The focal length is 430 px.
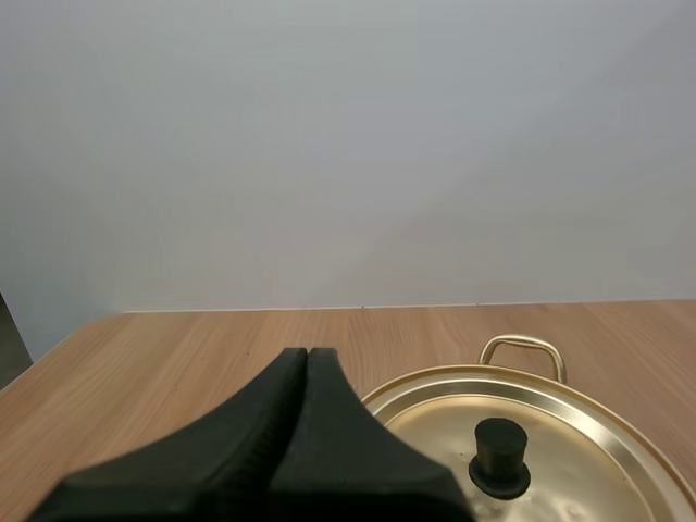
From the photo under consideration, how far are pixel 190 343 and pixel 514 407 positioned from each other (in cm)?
34.7

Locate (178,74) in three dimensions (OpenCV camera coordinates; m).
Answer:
(-0.175, -0.184, 0.416)

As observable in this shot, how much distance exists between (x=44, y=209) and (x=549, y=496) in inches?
21.90

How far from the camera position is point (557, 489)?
0.642 feet

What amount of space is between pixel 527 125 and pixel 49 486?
0.510m

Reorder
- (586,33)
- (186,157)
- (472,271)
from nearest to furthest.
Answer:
(586,33) → (186,157) → (472,271)

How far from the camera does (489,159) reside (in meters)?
0.446

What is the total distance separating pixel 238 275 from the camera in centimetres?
50.9

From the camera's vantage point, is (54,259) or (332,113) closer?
(332,113)

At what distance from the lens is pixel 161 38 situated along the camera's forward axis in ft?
1.323

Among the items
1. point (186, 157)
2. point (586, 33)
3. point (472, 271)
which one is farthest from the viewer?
point (472, 271)

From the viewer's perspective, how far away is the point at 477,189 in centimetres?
46.0

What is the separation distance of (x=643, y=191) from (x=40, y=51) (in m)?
0.636

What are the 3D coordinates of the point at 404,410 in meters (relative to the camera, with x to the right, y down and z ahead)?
(0.029, 0.090, 0.253)

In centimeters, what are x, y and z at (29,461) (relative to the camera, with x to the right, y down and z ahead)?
(-24.6, 15.2, 31.7)

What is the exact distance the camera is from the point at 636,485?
0.654 ft

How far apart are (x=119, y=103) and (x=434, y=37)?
323mm

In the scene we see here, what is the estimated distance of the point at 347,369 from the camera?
404 mm

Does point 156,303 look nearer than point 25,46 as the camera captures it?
No

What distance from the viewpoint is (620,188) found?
1.490ft

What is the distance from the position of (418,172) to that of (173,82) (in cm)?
26.5

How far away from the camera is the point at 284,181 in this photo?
1.508ft
